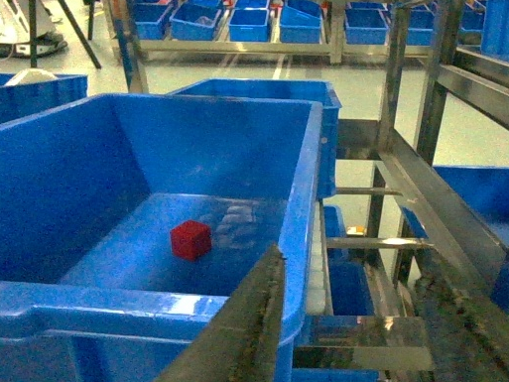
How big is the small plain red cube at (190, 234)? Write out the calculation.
Actual span ≈ 5.1 cm
Edge pixels: (190, 220), (190, 260)
Apparent span = 260 - 220 = 40 px
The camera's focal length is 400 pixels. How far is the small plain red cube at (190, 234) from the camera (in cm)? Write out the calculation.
Depth = focal length × actual span / apparent span = 400 × 5.1 / 40 = 51.0 cm
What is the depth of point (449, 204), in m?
0.64
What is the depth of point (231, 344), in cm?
6.8
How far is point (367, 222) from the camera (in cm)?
122.8
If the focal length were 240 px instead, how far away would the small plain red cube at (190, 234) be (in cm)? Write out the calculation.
Depth = focal length × actual span / apparent span = 240 × 5.1 / 40 = 30.6 cm
